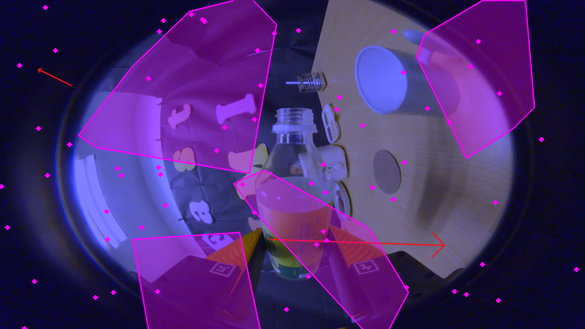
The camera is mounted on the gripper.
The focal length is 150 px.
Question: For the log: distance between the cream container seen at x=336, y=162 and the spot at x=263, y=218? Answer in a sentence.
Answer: Measured point to point, the cream container seen at x=336, y=162 and the spot at x=263, y=218 are 15.1 inches apart.

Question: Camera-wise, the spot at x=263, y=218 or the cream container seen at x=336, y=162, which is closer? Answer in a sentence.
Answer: Weighing the spot at x=263, y=218 against the cream container seen at x=336, y=162 for camera distance, the nearer is the spot at x=263, y=218.

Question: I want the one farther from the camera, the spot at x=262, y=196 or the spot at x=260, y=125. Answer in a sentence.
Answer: When the spot at x=262, y=196 and the spot at x=260, y=125 are compared by camera distance, the farther is the spot at x=260, y=125.

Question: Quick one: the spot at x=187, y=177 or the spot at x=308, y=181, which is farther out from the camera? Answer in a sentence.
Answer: Comparing how far the spot at x=308, y=181 and the spot at x=187, y=177 are from the camera, the farther is the spot at x=187, y=177.

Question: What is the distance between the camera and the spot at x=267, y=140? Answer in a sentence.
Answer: The spot at x=267, y=140 appears at a camera distance of 31.4 inches.

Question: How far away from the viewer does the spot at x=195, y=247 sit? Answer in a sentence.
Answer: Relative to the camera, the spot at x=195, y=247 sits at a depth of 37.9 inches.

